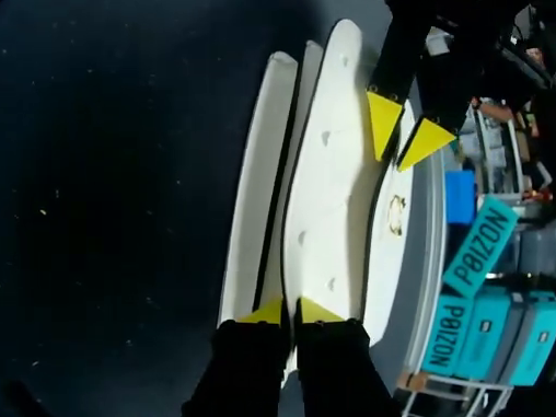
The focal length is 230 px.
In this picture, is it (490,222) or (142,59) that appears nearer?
(142,59)

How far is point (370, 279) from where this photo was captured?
0.130m

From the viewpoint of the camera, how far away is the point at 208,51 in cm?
10.7

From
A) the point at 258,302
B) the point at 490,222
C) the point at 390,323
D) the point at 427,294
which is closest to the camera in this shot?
the point at 258,302

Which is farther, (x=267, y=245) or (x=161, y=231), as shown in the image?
(x=267, y=245)

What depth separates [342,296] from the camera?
0.125 meters

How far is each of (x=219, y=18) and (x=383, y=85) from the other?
112 millimetres

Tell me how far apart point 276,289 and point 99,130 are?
0.110 m

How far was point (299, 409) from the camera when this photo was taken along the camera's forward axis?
6.10 inches

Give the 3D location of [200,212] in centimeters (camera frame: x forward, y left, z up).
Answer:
(11.0, 3.8, -0.2)

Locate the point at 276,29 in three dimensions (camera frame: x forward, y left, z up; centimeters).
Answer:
(14.0, 0.4, 13.9)

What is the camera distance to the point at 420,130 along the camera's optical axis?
0.108 metres

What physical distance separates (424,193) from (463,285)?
0.499m

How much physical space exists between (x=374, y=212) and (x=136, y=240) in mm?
123

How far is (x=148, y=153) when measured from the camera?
0.298 ft

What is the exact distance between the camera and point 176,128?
100 millimetres

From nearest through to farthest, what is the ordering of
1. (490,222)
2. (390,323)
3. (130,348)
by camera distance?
(130,348) → (390,323) → (490,222)

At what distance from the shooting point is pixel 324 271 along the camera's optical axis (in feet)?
0.376

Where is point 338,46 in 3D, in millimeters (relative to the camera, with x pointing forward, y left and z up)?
(109, -34, 96)

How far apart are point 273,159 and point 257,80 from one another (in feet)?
0.177

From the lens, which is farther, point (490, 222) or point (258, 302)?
point (490, 222)

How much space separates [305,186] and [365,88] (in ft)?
0.276

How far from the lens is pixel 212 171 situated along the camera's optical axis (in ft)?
0.373
